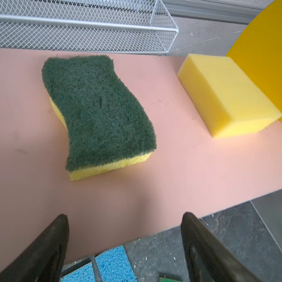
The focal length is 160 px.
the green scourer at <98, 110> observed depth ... 13 centimeters.
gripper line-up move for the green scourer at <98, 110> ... Left: 2 centimeters, then up: 5 centimeters.
